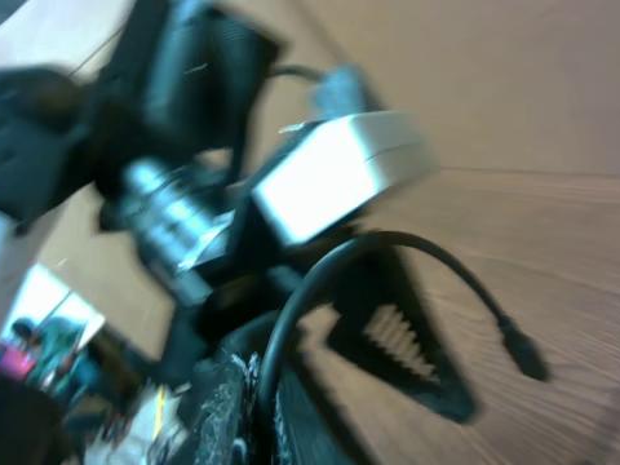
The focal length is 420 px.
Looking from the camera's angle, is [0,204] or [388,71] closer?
[0,204]

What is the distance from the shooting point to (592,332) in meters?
0.47

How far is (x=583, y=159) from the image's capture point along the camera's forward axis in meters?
0.62

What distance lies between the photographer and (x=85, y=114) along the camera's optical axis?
0.601ft

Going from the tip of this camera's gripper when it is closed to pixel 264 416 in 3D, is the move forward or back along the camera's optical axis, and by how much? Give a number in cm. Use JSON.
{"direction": "back", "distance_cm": 1.7}

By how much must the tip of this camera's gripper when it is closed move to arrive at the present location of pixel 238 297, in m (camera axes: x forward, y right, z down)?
(0.063, -0.018, -0.010)

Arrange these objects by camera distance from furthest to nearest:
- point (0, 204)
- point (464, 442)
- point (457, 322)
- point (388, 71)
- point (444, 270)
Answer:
1. point (388, 71)
2. point (444, 270)
3. point (457, 322)
4. point (464, 442)
5. point (0, 204)

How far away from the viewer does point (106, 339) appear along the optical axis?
3366 millimetres

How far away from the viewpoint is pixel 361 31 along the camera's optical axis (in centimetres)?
82.1

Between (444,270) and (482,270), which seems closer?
(482,270)

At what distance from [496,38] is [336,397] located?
56.1cm

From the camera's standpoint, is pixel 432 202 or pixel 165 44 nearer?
pixel 165 44

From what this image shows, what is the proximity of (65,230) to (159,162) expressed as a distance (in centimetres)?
76.6

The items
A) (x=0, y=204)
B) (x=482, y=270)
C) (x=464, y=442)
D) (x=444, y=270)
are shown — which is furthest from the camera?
(x=444, y=270)

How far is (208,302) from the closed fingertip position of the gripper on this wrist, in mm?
61

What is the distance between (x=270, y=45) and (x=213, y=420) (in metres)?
0.16

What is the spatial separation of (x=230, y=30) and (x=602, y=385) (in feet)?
1.50

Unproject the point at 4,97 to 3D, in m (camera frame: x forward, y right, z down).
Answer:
(0.165, -0.129, -0.057)

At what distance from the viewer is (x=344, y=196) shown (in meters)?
0.13

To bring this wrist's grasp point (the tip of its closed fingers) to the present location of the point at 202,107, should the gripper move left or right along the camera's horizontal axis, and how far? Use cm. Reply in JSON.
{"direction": "left", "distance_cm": 3.9}

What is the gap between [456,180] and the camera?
2.910ft

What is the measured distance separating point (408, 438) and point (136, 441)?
3.18 meters

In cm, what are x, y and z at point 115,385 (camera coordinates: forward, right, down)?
(339.3, -164.5, 129.5)

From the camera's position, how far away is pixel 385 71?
2.815 ft

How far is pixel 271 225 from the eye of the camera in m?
0.15

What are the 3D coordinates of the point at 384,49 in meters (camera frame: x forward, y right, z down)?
(0.803, 0.138, -0.345)

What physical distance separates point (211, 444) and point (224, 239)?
11.4 centimetres
